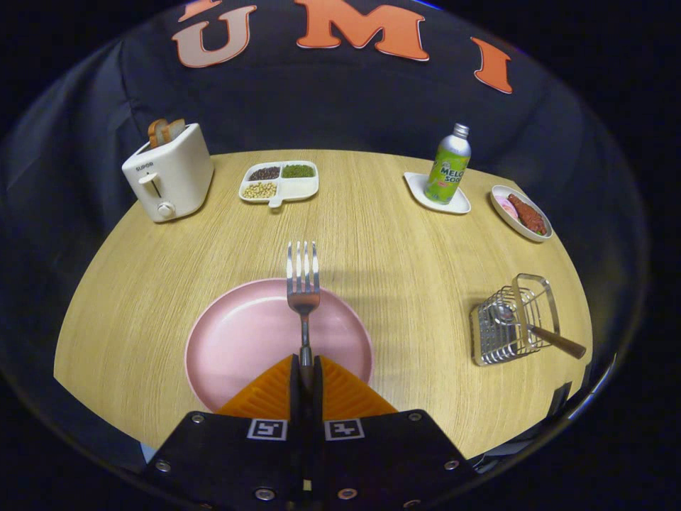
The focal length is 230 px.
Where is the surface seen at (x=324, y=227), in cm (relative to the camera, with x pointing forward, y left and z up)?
(38.6, 2.6, 5.4)

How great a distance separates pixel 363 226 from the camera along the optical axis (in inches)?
15.51

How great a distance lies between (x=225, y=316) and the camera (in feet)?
0.813

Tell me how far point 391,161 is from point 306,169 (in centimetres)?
25.4

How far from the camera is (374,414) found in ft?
0.244

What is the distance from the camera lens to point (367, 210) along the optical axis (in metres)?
0.426

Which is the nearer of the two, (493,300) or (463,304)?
(493,300)

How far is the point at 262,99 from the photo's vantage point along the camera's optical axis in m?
0.516

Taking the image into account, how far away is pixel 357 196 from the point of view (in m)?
0.456

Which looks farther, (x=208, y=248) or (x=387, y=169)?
(x=387, y=169)

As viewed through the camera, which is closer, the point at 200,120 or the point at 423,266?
the point at 423,266

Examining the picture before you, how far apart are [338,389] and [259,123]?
2.581ft

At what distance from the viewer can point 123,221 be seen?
366 millimetres

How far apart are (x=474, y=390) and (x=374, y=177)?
51.2 cm

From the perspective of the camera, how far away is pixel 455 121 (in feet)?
1.737

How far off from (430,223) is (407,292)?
18.0cm

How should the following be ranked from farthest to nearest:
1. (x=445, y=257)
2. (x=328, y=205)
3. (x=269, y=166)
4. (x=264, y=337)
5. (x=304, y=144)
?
(x=304, y=144)
(x=269, y=166)
(x=328, y=205)
(x=445, y=257)
(x=264, y=337)

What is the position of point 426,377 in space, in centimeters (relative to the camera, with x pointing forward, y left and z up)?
(23.0, -11.0, -16.4)

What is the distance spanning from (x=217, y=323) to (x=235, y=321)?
2.3 cm

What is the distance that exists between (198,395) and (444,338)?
30.3 cm

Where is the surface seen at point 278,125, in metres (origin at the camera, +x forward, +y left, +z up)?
(0.602, 0.175, 0.472)

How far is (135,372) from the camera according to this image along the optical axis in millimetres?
181

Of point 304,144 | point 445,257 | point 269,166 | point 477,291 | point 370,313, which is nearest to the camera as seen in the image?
point 370,313
